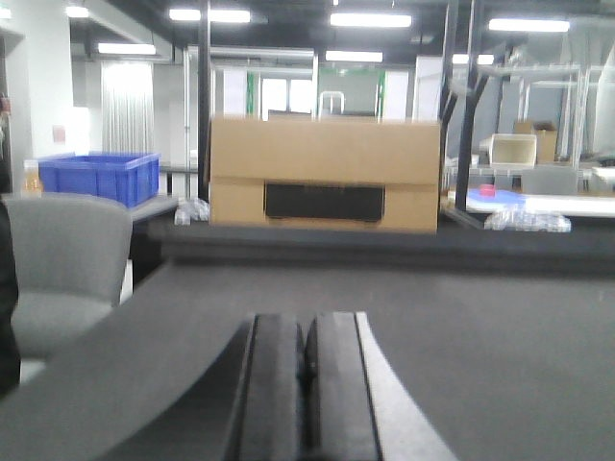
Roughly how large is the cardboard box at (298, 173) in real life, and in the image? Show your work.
True span: about 43.4 cm
Edges: (211, 170), (437, 178)
Span in the image = sqrt((437 - 211)^2 + (178 - 170)^2) = 226 px
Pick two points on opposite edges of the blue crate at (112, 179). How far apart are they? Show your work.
True span: about 37.6 cm
Edges: (40, 178), (157, 180)
Span in the image = sqrt((157 - 40)^2 + (180 - 178)^2) = 117 px
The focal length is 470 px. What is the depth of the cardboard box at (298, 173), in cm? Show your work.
Depth = focal length * true span / span in the image = 470 * 43.4 / 226 = 90.3 cm
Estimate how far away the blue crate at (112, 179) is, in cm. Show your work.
Depth = focal length * true span / span in the image = 470 * 37.6 / 117 = 151.0 cm
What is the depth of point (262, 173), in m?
0.909
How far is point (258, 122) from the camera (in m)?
0.930
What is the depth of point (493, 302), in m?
0.753
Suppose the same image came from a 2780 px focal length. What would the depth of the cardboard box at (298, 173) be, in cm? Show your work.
Depth = focal length * true span / span in the image = 2780 * 43.4 / 226 = 533.9 cm
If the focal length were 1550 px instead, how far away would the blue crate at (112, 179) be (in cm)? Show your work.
Depth = focal length * true span / span in the image = 1550 * 37.6 / 117 = 498.1 cm
